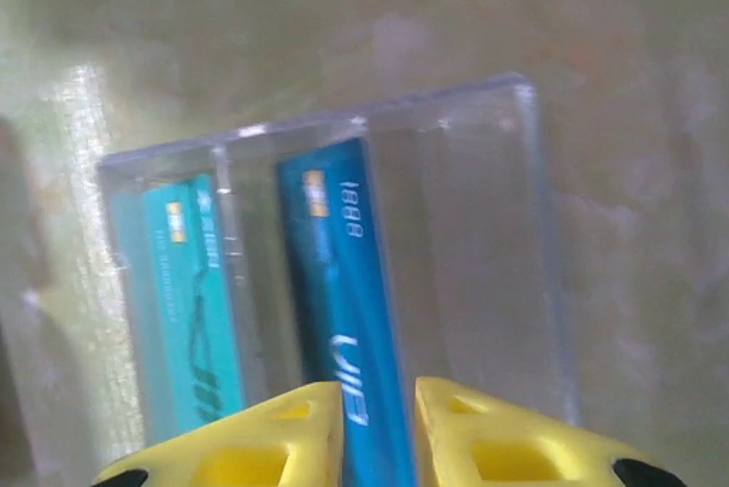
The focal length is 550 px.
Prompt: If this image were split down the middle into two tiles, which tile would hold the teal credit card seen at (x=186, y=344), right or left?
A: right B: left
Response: B

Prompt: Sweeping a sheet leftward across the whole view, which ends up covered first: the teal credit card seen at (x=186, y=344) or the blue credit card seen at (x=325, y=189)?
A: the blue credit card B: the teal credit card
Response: A

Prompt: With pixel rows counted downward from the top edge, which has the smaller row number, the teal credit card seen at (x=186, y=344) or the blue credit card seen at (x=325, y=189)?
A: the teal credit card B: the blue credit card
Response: B

